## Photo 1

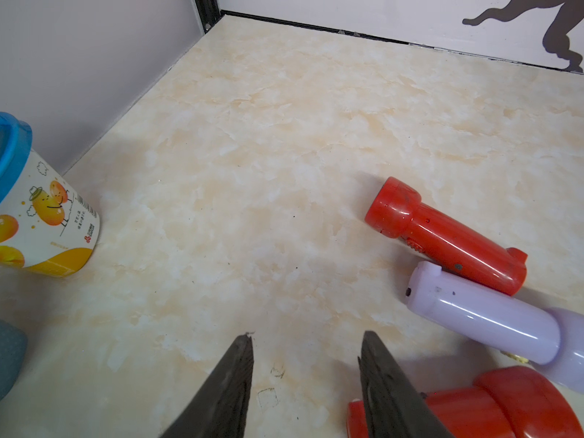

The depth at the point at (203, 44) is 0.402 metres.
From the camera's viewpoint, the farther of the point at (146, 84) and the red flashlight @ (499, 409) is the point at (146, 84).
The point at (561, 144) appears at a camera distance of 0.268 metres.
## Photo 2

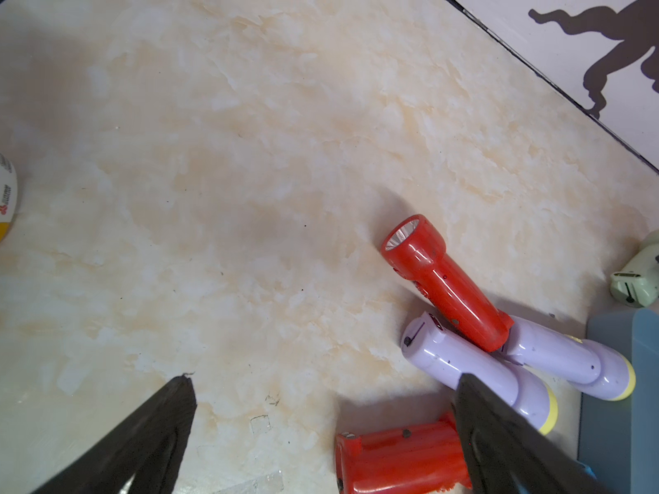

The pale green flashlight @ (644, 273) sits 0.316 metres from the camera.
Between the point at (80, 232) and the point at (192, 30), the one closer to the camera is the point at (80, 232).
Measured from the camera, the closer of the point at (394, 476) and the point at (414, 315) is the point at (394, 476).
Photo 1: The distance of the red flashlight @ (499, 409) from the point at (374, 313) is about 0.083 metres.
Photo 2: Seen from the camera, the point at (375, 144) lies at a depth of 0.265 metres.
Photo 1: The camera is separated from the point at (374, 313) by 0.195 metres.
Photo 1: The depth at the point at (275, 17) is 0.452 metres.
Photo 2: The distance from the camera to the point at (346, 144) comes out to 0.254 metres.
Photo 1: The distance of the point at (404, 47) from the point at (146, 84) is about 0.422 metres.
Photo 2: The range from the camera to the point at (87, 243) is 0.173 metres.
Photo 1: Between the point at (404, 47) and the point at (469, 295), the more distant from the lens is the point at (404, 47).
